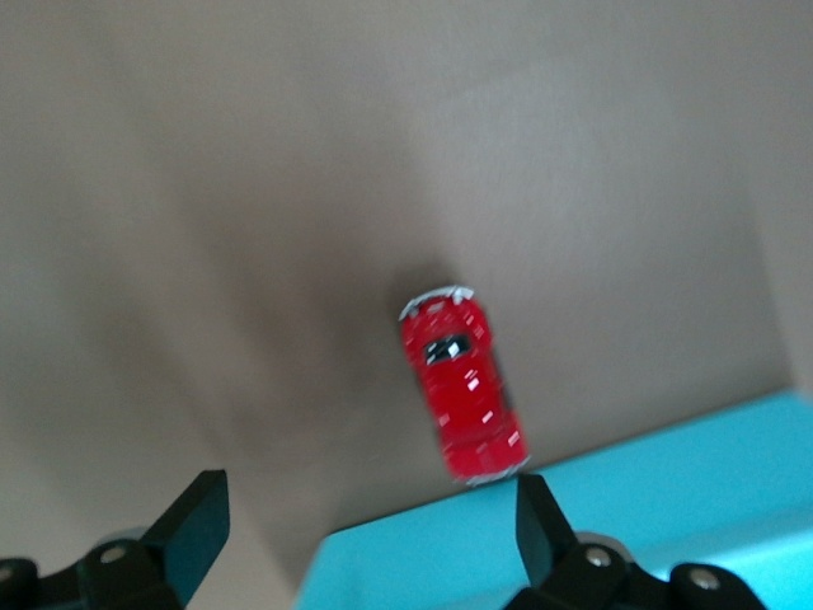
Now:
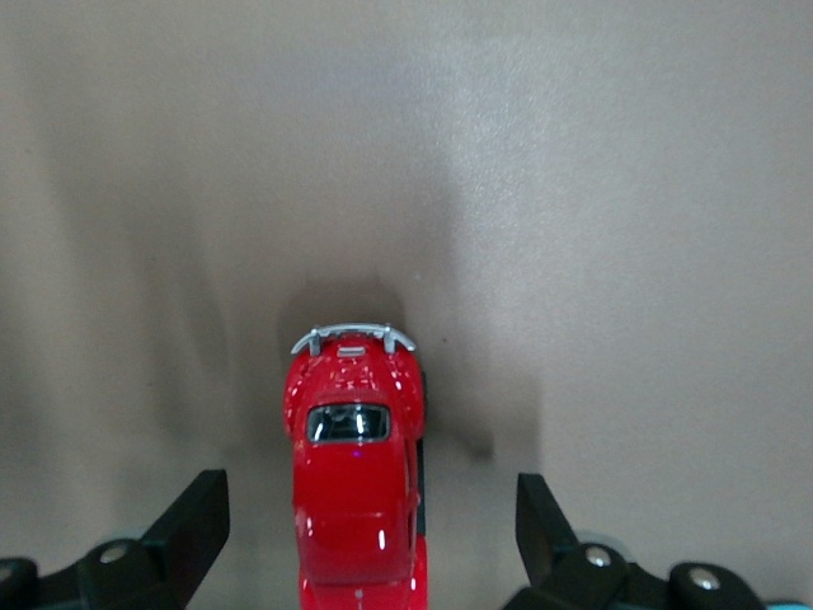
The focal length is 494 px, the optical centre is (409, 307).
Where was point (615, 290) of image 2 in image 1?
[592, 220]
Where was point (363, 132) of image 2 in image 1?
[403, 173]
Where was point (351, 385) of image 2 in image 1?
[440, 329]
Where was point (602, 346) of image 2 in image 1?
[595, 258]
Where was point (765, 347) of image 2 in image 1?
[709, 226]
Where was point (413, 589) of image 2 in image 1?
[514, 435]
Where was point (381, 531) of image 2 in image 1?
[484, 402]
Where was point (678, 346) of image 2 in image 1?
[647, 243]
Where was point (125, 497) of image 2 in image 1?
[324, 437]
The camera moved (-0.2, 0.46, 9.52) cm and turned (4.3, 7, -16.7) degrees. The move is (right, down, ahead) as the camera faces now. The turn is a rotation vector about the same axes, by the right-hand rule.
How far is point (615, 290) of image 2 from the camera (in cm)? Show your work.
Match in image 1: (592, 220)
Lens distortion: small
Corrected for the turn = (592, 220) rotated by (-4.3, -7, 16.7) degrees = (537, 305)
Shift in x = 537 - 615 = -78 px
Pixels from centre = 537 - 409 = 128 px
Depth = (focal length · move right - pixels from centre · move ahead) / shift = (494 · (-0.2) - 128 · 9.52) / (-78) = (-98.8 - 1218.56) / (-78) = -1317.36 / (-78) = 16.9 cm
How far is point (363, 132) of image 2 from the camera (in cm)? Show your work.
Match in image 1: (403, 173)
Lens distortion: small
Corrected for the turn = (403, 173) rotated by (-4.3, -7, 16.7) degrees = (377, 206)
Shift in y = 206 - 132 = 74 px
Pixels from centre = 206 - 307 = -101 px
Depth = (focal length · move down - pixels from centre · move ahead) / shift = (494 · 0.46 - (-101) · 9.52) / 74 = (227.24 - (-961.52)) / 74 = 1188.76 / 74 = 16.1 cm
